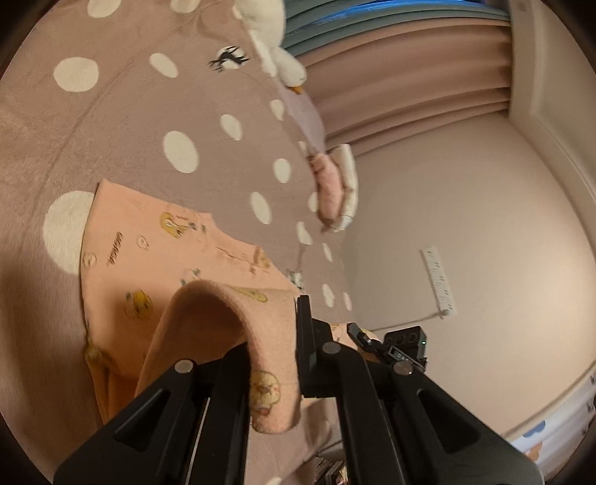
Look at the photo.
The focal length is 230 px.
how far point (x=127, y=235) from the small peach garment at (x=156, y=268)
1.6 inches
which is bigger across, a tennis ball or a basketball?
A basketball is bigger across than a tennis ball.
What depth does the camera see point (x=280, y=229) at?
19.2 inches
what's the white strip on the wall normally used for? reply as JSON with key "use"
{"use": "plugging in electrical devices"}
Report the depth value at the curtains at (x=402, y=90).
44.7 inches
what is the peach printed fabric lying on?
the polka-dot bedding
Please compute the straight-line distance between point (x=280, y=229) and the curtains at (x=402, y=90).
54.2 inches
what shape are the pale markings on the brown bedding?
round dots
